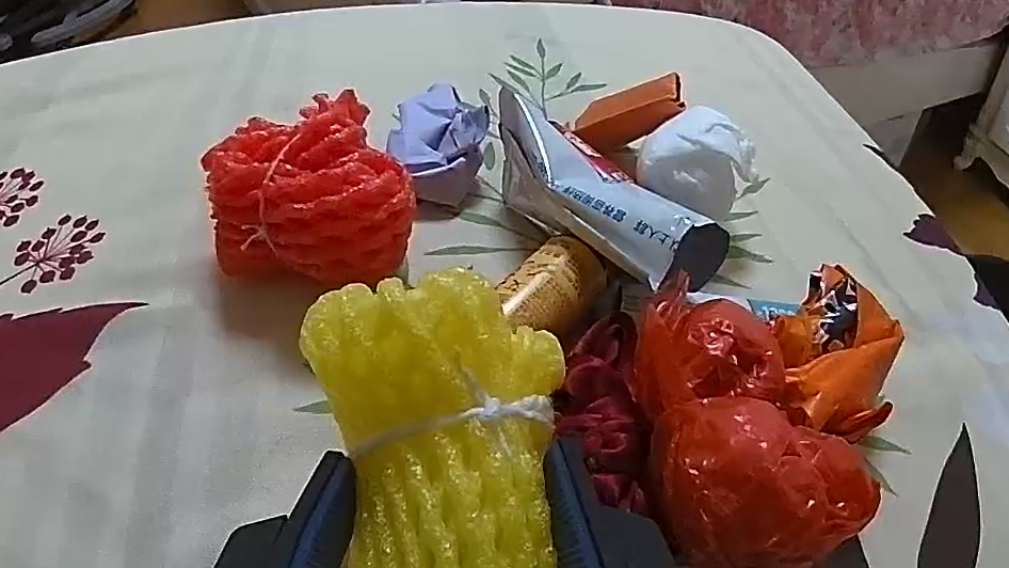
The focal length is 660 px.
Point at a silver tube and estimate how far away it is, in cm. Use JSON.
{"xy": [597, 207], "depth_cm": 17.3}
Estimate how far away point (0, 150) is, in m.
0.271
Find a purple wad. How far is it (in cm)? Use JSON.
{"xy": [439, 132], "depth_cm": 24.0}
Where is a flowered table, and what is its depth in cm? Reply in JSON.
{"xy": [13, 549], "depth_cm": 13.8}
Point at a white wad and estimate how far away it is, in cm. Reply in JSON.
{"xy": [693, 154], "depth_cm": 19.3}
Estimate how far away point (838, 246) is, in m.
0.230
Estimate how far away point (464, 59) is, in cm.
31.9
